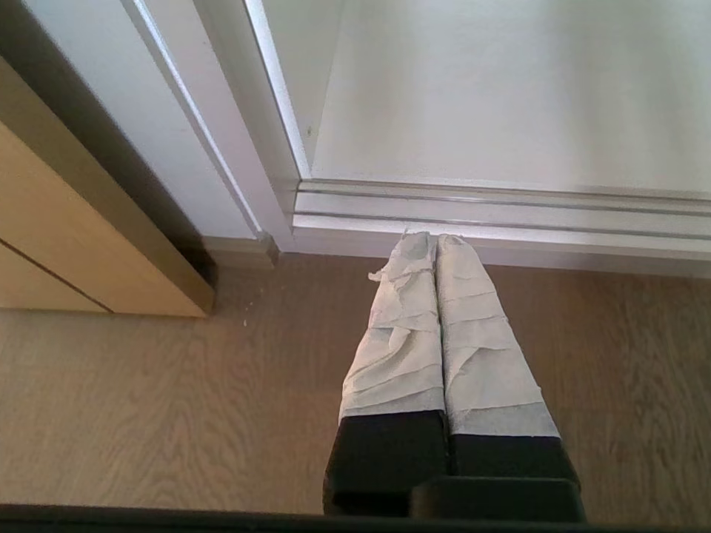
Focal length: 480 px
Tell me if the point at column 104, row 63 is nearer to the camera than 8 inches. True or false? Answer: false
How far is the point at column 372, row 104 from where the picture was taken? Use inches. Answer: about 32.9 inches
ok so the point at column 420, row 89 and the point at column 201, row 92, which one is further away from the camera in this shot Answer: the point at column 420, row 89
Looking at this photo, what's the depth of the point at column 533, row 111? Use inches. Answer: about 31.6 inches
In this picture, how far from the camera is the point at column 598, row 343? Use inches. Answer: about 27.5 inches
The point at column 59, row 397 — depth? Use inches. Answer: about 29.2 inches
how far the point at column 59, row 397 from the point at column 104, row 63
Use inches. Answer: about 20.9 inches
